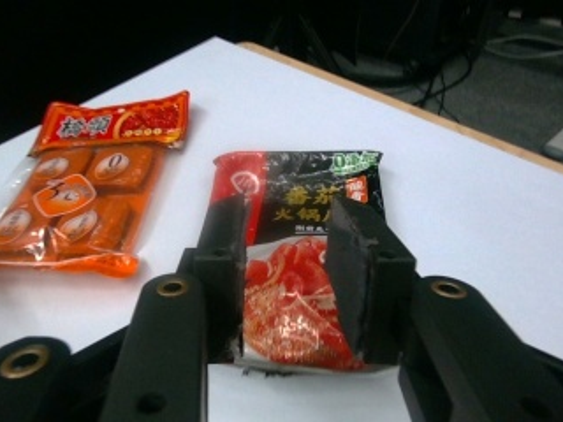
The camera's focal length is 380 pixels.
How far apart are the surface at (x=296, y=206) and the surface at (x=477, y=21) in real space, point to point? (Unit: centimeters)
~158.0 centimeters.
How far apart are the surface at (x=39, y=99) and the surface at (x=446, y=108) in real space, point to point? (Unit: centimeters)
~137.0 centimeters.
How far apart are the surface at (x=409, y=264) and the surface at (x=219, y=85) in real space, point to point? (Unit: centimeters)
~46.3 centimeters.
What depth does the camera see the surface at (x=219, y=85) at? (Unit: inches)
~19.4 inches.
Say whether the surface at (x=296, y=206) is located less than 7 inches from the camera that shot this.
No.
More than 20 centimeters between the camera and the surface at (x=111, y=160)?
Yes.
